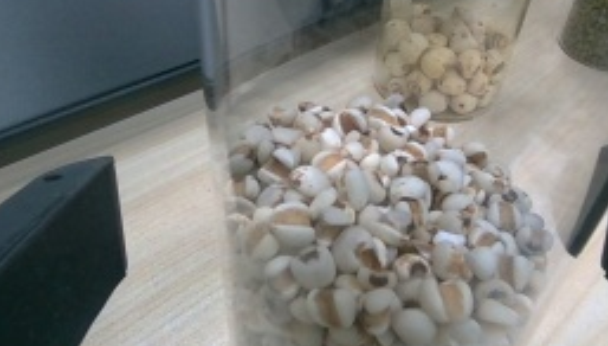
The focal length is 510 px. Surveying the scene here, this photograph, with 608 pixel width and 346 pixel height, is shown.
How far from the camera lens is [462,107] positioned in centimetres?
6.2

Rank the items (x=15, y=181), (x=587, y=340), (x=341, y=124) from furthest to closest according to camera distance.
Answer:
(x=15, y=181), (x=587, y=340), (x=341, y=124)

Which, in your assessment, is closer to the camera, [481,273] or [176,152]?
[481,273]

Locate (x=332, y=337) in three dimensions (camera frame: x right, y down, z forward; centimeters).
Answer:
(0.4, 2.5, 7.9)

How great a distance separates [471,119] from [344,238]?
0.02 metres

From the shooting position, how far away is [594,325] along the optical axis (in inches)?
5.67

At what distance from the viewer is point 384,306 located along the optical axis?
7.4 cm

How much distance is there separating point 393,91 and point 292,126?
15mm

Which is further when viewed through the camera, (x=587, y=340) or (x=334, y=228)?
(x=587, y=340)

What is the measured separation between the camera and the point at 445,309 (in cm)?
7.4

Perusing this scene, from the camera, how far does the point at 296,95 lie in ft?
0.22

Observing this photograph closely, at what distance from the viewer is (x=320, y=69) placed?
65mm

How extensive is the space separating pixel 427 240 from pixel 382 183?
0.01 meters

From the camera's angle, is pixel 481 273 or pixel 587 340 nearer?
pixel 481 273

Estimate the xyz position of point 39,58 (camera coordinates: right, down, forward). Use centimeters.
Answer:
(-11.9, -5.2, 23.0)

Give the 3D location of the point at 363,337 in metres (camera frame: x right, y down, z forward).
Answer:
(0.009, 0.024, 0.077)

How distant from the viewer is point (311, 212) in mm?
72

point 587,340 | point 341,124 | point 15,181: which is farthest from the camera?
point 15,181

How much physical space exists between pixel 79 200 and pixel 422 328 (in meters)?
0.05

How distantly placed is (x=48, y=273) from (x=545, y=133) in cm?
6.7

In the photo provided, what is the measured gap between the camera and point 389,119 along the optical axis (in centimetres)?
6.5

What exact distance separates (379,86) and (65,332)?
0.06 meters

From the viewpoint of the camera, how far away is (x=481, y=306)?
0.08 meters
